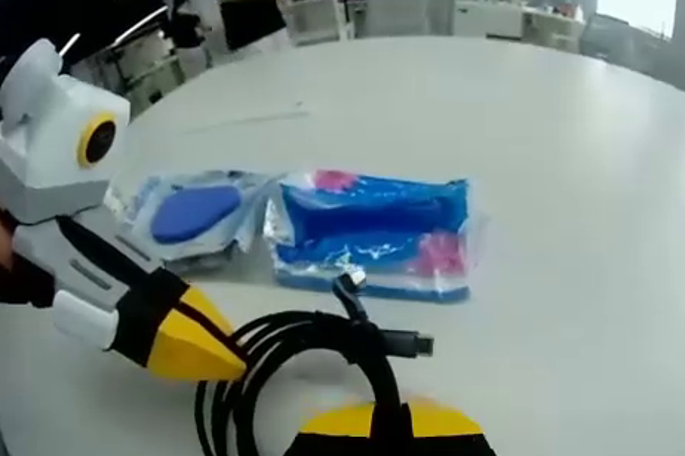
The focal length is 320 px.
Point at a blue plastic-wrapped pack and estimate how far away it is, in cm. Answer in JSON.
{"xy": [334, 222], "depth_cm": 20.7}
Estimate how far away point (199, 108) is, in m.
0.53
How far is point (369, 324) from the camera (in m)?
0.14
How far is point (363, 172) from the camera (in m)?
0.27
